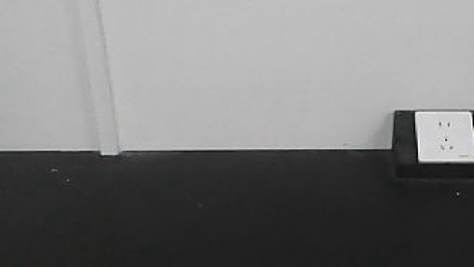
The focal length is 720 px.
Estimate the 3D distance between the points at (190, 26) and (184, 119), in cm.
15.0
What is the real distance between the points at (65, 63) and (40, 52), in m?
0.039
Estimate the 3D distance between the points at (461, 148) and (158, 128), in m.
0.454
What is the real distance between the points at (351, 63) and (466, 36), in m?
0.171
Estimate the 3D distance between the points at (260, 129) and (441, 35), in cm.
30.7
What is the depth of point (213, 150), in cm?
109.4
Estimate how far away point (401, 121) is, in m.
1.071
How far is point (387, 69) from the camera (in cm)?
105.4
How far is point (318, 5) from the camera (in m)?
1.009
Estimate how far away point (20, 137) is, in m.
1.098
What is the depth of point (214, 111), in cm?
107.4
